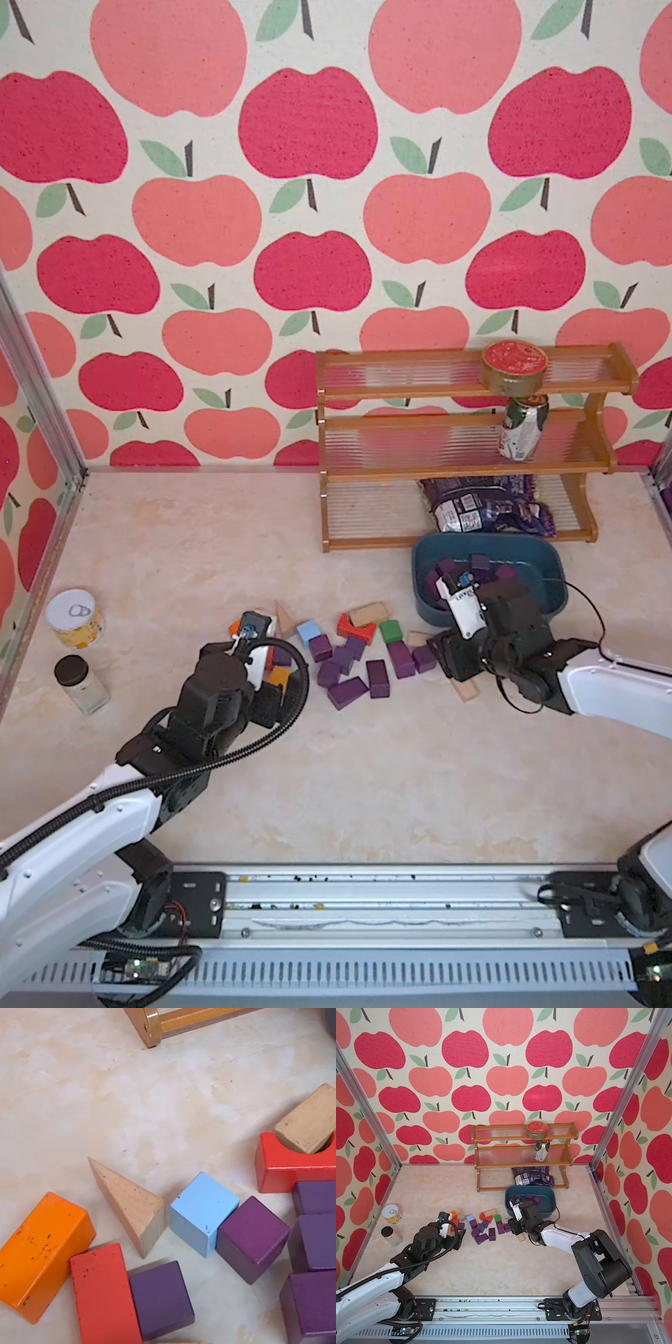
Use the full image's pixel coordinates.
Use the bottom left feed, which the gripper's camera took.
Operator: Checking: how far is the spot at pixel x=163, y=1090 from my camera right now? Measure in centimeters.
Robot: 30.6 cm
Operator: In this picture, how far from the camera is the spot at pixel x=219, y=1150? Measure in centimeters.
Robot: 27.0 cm
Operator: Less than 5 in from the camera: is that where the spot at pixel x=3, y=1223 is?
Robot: No
